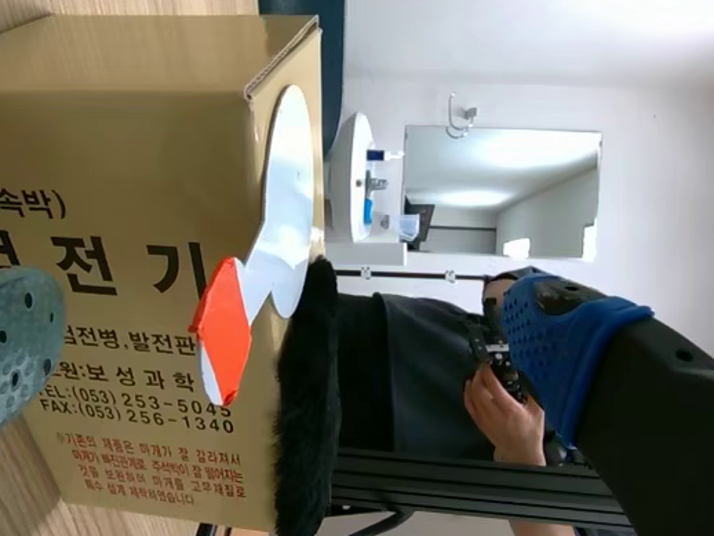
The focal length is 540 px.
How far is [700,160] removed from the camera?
8.083 ft

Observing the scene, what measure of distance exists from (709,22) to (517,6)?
2.200 feet

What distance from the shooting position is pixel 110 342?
0.531 feet

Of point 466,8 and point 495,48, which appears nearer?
point 466,8

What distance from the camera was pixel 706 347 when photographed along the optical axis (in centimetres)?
245.9

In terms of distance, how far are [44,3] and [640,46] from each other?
2.41m

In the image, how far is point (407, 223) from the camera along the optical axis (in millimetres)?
2633

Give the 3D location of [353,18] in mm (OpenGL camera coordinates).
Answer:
(-15, 962, -2089)

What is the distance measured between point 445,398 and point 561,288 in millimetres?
885

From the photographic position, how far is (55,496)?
215 millimetres

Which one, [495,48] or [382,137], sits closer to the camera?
[495,48]

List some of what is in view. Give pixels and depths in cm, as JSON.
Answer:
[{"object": "cardboard box", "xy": [91, 226], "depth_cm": 14.0}, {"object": "white paddle", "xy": [284, 185], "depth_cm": 14.8}]

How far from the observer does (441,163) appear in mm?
2783

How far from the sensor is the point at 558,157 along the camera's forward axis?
105.09 inches

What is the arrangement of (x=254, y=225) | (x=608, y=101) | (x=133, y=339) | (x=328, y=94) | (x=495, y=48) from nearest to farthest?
1. (x=254, y=225)
2. (x=133, y=339)
3. (x=328, y=94)
4. (x=495, y=48)
5. (x=608, y=101)

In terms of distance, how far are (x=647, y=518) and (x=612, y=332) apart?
0.089ft

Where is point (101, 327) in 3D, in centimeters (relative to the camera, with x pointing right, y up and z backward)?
(-7.7, -1.8, -15.9)

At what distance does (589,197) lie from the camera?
2584 mm
